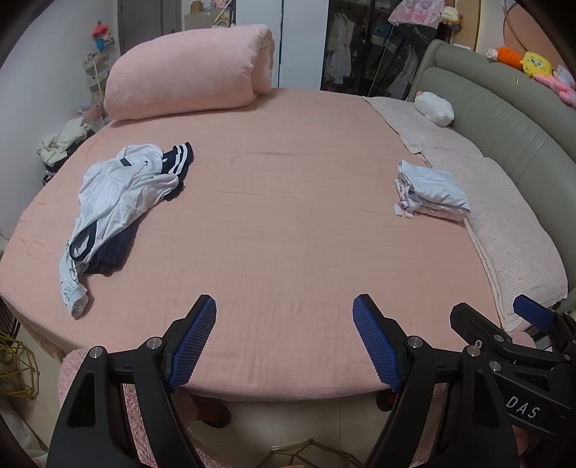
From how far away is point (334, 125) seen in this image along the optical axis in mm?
737

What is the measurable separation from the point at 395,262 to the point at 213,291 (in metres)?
0.315

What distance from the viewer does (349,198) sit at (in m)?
0.468

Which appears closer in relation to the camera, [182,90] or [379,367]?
[379,367]

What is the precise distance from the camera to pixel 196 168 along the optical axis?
1.709ft

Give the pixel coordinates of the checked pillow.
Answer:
(511, 252)

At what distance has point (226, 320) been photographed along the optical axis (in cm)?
28.9

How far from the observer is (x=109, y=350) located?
0.229 m

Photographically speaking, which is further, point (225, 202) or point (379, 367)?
point (225, 202)

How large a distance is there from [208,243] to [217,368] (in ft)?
0.695

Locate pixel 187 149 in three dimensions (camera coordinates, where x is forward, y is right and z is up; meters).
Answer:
(0.561, -0.283, 0.256)

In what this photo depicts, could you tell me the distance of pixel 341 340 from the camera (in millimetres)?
276

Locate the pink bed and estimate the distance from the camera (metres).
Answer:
(288, 223), 0.411 metres

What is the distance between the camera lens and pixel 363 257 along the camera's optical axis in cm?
36.9

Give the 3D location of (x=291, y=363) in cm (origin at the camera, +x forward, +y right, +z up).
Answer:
(25.5, 0.9, -16.5)

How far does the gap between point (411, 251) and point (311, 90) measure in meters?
1.159

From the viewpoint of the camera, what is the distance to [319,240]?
1.280 feet

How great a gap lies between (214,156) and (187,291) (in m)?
0.399

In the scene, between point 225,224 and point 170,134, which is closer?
point 225,224
